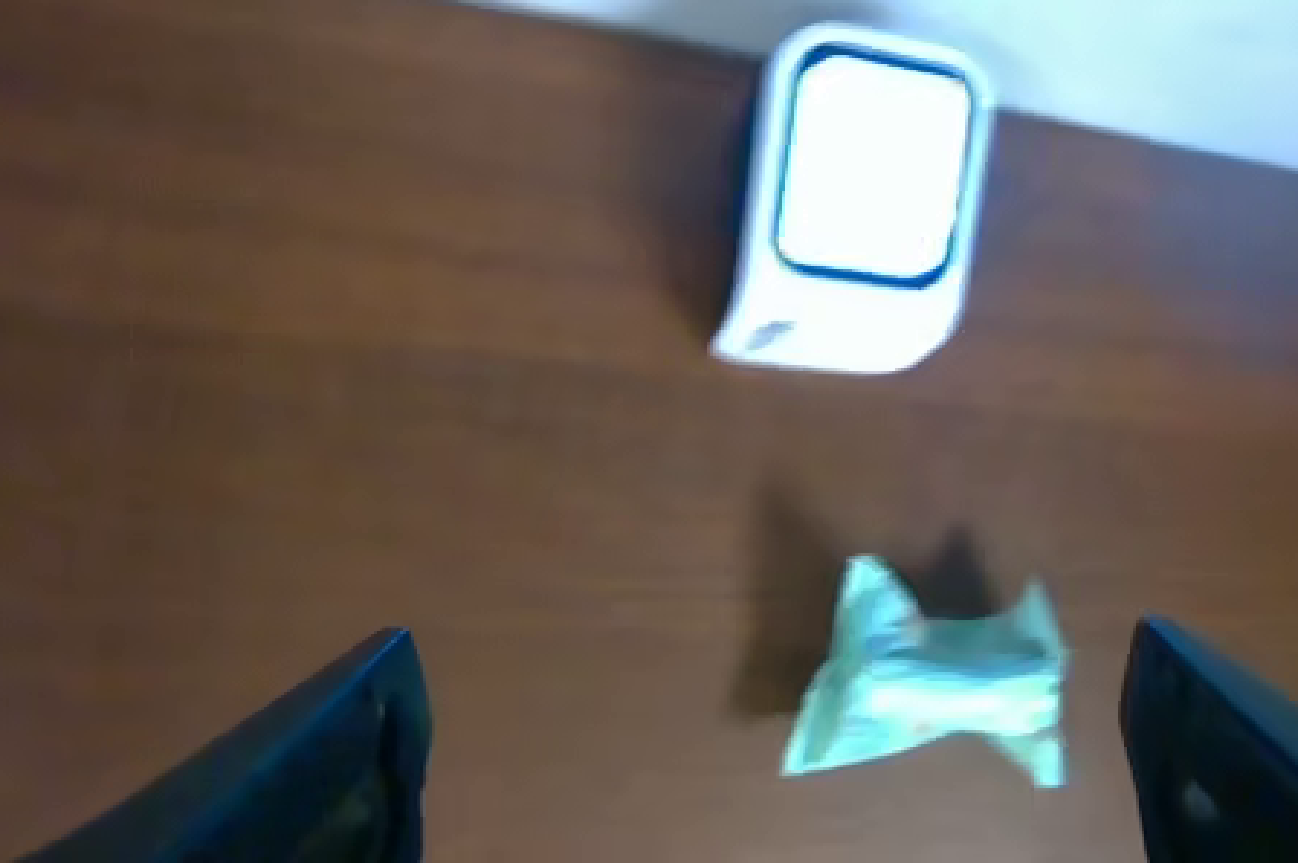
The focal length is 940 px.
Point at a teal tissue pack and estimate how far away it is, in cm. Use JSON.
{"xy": [925, 679], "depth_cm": 35.0}
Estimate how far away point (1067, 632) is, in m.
0.427
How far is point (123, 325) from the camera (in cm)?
33.6
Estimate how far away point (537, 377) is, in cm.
37.7
